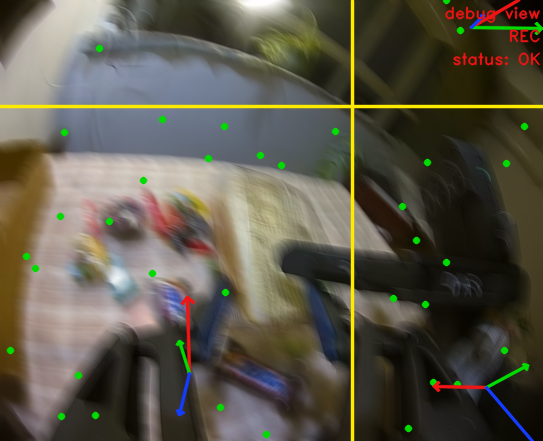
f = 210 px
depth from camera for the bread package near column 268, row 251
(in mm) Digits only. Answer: 123
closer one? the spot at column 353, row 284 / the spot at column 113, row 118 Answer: spot at column 353, row 284
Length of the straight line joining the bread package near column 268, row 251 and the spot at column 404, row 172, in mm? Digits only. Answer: 1282
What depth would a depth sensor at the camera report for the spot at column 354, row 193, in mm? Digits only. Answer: 945
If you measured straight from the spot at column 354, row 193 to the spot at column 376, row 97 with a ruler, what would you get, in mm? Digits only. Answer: 1285
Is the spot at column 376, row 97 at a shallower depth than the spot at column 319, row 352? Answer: No.
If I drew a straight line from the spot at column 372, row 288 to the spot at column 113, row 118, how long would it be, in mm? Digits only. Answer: 754
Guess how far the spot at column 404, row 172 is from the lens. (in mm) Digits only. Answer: 1044
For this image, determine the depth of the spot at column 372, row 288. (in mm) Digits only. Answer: 77
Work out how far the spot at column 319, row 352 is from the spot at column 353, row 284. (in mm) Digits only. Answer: 146
